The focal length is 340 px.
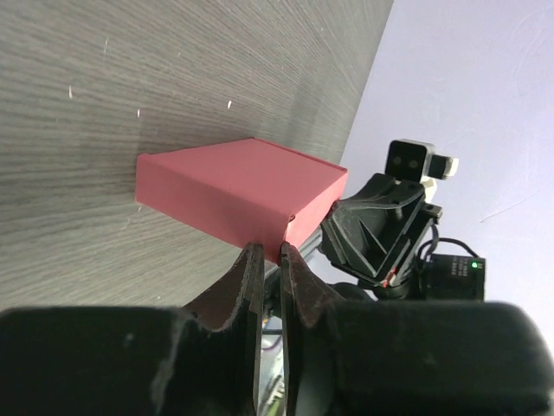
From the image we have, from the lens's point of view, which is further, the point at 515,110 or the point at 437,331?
the point at 515,110

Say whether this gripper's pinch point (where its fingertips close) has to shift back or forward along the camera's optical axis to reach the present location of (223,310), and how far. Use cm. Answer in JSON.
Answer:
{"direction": "back", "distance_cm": 7.4}

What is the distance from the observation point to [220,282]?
9.8 centimetres

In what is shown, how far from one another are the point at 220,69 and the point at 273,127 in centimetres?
11.3

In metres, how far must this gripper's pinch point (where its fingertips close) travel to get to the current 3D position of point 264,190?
0.03

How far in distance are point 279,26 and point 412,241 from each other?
21.0 centimetres

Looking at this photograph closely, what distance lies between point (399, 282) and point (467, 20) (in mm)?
578

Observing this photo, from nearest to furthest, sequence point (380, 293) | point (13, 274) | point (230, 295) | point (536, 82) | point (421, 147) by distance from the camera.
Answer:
1. point (230, 295)
2. point (13, 274)
3. point (421, 147)
4. point (380, 293)
5. point (536, 82)

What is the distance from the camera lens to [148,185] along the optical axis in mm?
163

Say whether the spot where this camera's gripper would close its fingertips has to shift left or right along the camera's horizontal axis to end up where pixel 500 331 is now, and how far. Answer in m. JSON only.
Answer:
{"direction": "right", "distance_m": 0.025}

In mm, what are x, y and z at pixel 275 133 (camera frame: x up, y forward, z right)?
(70, 315, -2)

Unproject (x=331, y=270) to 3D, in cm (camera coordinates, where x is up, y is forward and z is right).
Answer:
(-14.1, 78.6, 12.3)

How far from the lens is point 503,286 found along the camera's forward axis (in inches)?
26.09

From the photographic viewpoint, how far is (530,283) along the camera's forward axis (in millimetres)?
646

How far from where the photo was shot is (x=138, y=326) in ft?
0.11

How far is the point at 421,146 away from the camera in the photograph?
0.34 metres

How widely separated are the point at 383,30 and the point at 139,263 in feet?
2.18

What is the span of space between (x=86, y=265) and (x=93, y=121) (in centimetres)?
6.6

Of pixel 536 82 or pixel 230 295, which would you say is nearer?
pixel 230 295

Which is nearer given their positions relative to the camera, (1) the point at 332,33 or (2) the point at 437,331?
(2) the point at 437,331

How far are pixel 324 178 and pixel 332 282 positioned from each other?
61.4cm

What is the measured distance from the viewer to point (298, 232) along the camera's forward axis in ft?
0.55

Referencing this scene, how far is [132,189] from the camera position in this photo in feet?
0.54

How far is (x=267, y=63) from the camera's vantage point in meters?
0.25

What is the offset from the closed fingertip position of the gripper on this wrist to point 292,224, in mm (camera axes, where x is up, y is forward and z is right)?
(12, -1, 10)

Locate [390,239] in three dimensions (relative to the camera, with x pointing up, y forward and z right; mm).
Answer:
(-26, 292, 97)

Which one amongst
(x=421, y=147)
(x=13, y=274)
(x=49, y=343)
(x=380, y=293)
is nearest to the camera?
(x=49, y=343)
